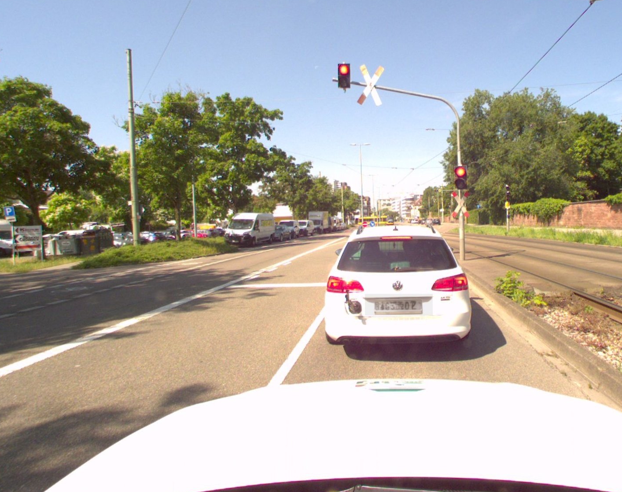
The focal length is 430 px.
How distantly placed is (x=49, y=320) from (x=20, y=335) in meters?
1.02

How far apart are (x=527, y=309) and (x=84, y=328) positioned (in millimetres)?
6613

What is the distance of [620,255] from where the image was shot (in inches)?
468

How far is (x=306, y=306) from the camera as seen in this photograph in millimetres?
7813

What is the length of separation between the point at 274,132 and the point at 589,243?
26.3 metres

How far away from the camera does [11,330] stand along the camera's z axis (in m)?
7.67

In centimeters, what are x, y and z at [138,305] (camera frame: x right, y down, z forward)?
(-316, 109, 893)

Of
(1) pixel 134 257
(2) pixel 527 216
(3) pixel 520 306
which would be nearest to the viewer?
(3) pixel 520 306

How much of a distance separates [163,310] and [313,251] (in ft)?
46.1

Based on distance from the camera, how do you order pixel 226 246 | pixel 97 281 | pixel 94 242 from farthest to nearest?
pixel 94 242 → pixel 226 246 → pixel 97 281

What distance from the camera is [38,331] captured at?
725 centimetres

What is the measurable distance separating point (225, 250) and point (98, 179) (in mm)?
10163

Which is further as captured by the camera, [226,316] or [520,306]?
[226,316]

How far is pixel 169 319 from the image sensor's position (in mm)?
7425

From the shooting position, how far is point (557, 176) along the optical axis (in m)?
44.6

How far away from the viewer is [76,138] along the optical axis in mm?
25809

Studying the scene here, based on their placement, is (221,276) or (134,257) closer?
(221,276)

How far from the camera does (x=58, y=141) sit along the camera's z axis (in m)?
24.2

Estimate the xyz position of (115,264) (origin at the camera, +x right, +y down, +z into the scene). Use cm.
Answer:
(-867, 75, 2160)

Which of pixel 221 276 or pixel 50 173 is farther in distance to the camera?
pixel 50 173

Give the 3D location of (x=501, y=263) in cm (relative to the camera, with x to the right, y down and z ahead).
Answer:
(565, 51, 1187)

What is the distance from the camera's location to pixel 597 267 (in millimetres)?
9493

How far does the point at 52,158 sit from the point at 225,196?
13.3 m
